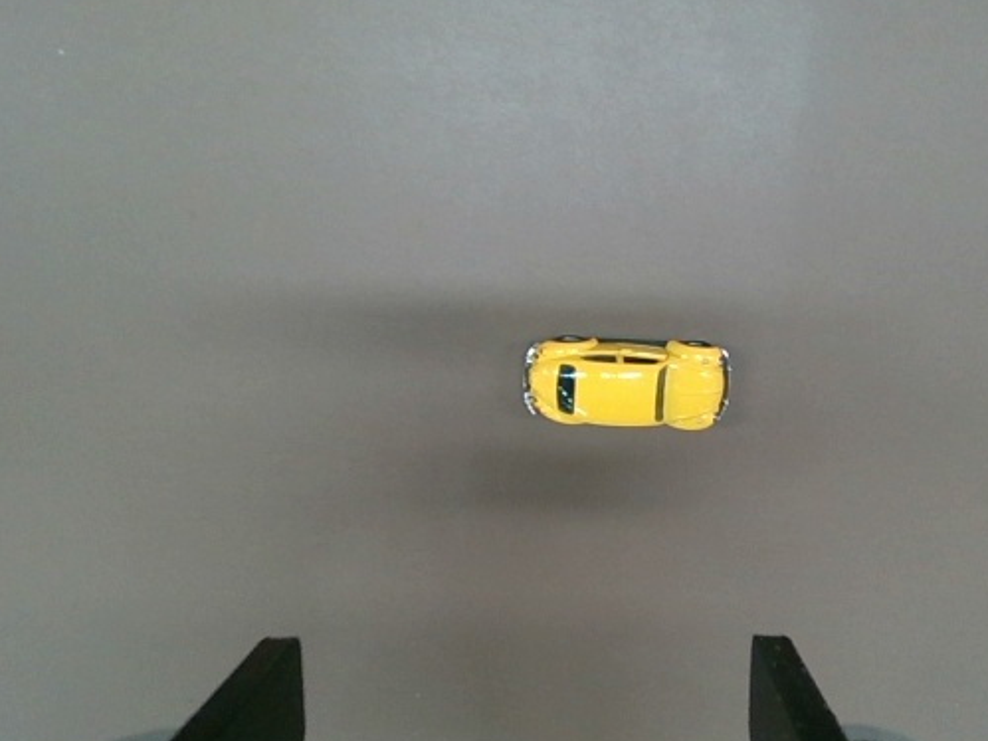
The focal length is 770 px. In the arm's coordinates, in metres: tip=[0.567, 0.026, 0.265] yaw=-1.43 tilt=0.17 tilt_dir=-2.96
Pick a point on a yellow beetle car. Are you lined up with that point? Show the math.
Yellow beetle car: at (616, 383)
Spot straight below the gripper: (552, 359)
Error right in the image ~ 0.033 m
Error up in the image ~ -0.011 m
Image right, in the arm's axes = (cos(yaw), sin(yaw)) = (cos(-1.43), sin(-1.43)) = (0.140, -0.990)
Image up, in the arm's axes = (-sin(yaw), cos(yaw)) = (0.990, 0.140)
Move = error right * image right + error up * image up = 0.033 * (0.140, -0.990) + (-0.011) * (0.990, 0.140) = (-0.006, -0.034) m
New position = tip + move = (0.567, 0.026) + (-0.006, -0.034) = (0.561, -0.008) m
Length of the move = sqrt((-0.006)**2 + (-0.034)**2) = 0.035 m
Lined up (within 0.02 m)? 0.035 >= 0.02, so no
